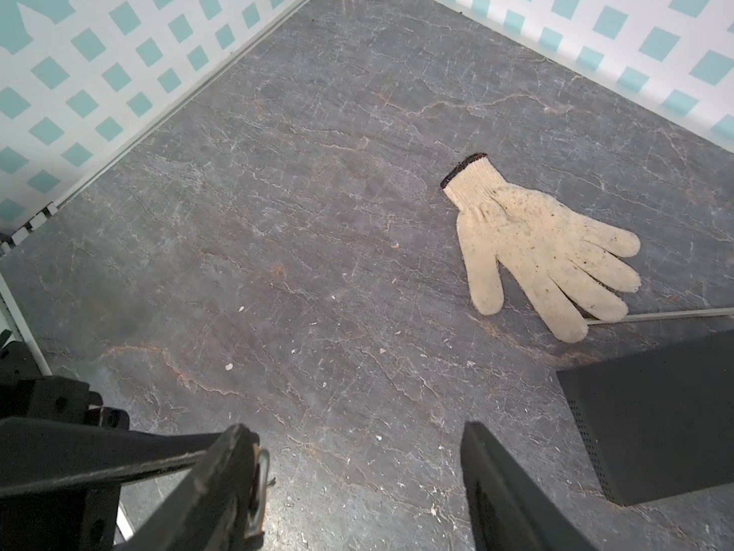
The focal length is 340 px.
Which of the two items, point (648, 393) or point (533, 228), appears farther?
point (533, 228)

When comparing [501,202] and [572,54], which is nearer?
[501,202]

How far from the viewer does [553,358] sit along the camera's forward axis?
0.342 metres

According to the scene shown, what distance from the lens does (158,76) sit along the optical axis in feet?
1.698

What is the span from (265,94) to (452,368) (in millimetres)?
435

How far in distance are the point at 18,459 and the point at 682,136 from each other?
597mm

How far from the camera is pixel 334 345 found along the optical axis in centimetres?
36.4

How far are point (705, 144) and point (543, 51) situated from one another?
235 mm

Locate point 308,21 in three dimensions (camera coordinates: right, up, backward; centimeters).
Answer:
(-9.6, 38.7, -52.4)

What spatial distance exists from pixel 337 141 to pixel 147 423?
1.244 ft

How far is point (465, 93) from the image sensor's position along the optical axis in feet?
1.472

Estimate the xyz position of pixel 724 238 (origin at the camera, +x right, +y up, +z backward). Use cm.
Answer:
(37.1, 3.7, -36.2)

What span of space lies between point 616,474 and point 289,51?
0.619 metres

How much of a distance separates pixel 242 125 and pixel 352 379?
1.186 ft

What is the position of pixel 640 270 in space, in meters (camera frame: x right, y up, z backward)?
(0.282, 0.006, -0.359)

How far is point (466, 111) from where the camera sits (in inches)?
17.34

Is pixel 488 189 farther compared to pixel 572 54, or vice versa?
pixel 572 54

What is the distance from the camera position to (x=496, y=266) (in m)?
0.370

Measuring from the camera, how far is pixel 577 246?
365 millimetres

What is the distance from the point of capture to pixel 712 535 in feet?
0.961

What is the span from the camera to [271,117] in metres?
0.470

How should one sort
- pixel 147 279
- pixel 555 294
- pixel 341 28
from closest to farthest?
pixel 555 294
pixel 147 279
pixel 341 28

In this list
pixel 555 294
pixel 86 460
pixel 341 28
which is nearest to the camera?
pixel 86 460
